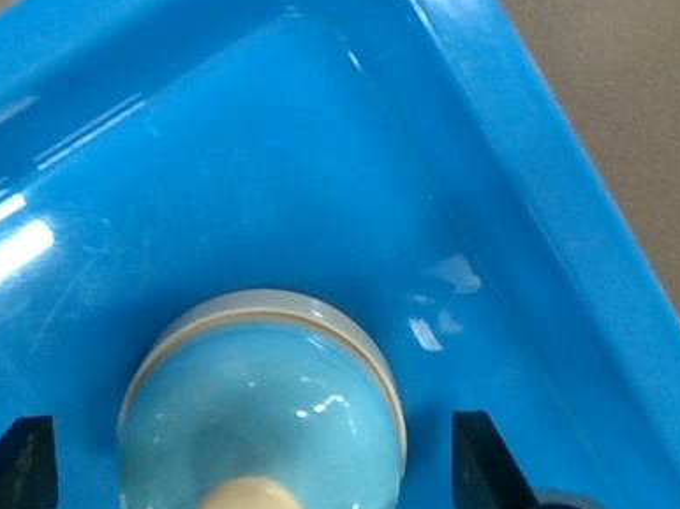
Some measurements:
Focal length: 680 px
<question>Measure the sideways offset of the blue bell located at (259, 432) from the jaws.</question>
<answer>right by 0.003 m</answer>
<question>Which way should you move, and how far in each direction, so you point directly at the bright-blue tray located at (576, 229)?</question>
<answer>right by 0.062 m / up by 0.054 m</answer>
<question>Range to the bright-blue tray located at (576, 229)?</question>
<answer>~0.126 m</answer>
